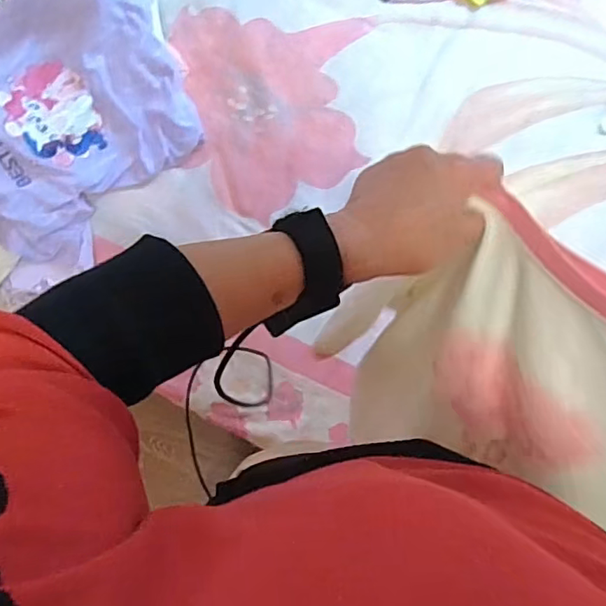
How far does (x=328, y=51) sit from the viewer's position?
96.8cm

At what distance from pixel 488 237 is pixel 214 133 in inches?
25.22

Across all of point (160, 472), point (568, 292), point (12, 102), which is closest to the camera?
point (568, 292)

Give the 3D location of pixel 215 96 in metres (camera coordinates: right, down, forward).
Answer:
(-0.156, -0.359, 0.954)

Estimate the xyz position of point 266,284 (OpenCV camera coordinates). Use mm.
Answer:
(-23, -11, 325)

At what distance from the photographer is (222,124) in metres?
0.950

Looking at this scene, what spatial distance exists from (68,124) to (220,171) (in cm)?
26.5

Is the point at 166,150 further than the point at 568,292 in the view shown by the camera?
Yes

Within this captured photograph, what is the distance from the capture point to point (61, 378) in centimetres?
24.0

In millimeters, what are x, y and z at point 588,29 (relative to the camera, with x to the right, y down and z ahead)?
(448, -442, 990)

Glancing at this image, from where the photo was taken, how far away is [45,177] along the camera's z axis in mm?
861

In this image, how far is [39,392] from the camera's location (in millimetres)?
226

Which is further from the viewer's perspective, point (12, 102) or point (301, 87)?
point (301, 87)

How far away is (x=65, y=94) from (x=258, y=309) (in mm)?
757

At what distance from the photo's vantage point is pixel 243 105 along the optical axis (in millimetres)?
956

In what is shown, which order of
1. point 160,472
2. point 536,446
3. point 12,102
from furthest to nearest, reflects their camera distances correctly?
point 160,472, point 12,102, point 536,446

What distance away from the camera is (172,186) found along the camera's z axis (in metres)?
0.945

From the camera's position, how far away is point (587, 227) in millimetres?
959

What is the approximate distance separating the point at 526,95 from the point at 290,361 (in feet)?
1.858

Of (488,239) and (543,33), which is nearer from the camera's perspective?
(488,239)

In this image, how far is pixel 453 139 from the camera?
3.140 feet

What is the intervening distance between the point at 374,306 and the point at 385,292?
0.063 feet

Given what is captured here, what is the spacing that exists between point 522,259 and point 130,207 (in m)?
0.695
